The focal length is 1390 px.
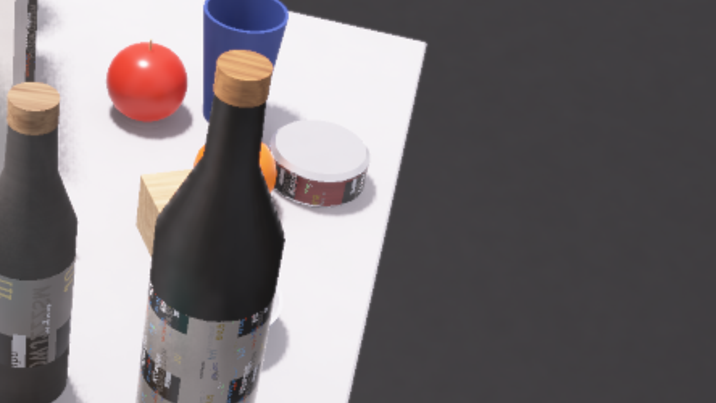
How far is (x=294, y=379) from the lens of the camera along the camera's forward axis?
0.984 metres

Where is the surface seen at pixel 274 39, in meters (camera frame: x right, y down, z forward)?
(-0.070, -0.136, 1.159)

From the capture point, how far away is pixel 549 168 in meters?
2.478

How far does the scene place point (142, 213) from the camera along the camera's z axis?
106.7cm

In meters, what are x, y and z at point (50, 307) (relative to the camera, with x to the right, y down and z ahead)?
(-0.193, 0.066, 0.870)

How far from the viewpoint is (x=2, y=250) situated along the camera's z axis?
83.5 centimetres

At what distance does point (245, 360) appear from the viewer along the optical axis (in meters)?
0.829

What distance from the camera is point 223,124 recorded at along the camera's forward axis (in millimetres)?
744

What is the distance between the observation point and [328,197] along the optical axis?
1.138 meters

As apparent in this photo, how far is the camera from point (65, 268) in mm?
861

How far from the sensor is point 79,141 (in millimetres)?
1163
